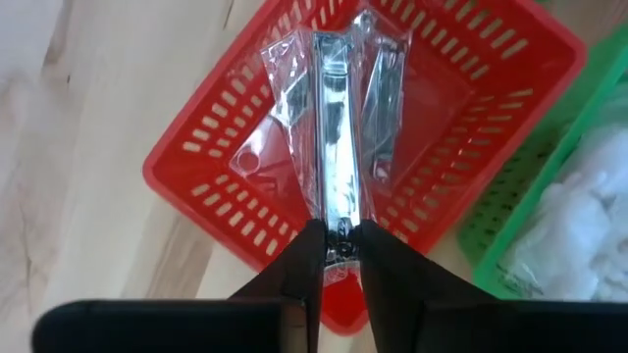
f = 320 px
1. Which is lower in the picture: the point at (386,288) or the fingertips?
the point at (386,288)
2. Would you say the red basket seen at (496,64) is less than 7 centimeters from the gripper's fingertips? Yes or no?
no
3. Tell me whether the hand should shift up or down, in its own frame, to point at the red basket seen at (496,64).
up
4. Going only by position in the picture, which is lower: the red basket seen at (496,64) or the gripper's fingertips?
the gripper's fingertips
